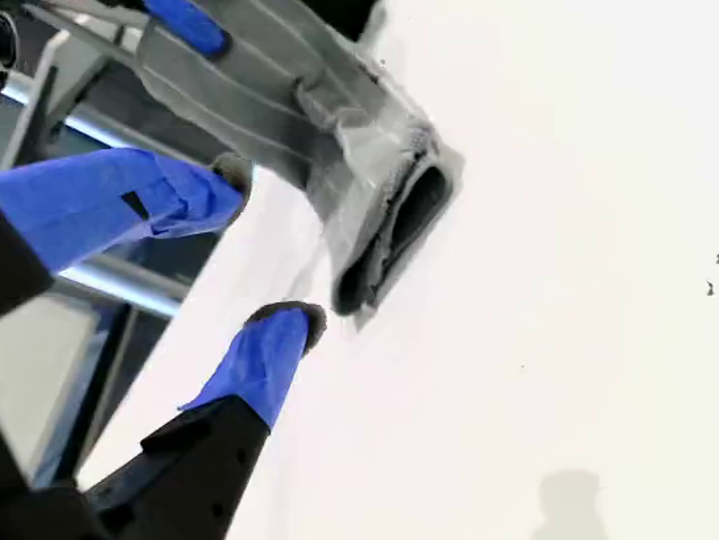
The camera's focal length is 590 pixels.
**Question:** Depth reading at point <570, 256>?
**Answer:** 204 mm

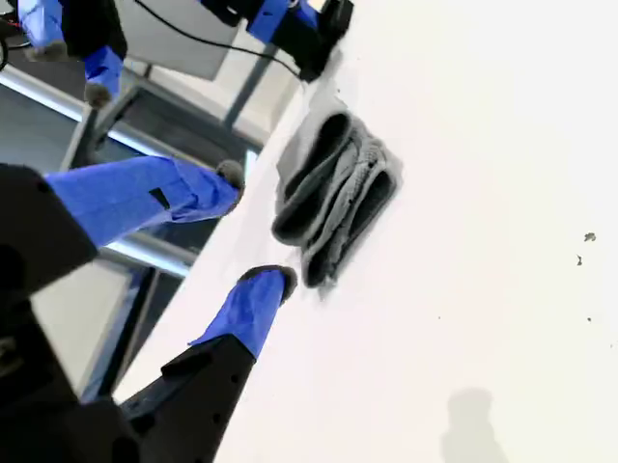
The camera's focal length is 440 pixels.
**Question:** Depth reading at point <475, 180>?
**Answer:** 224 mm

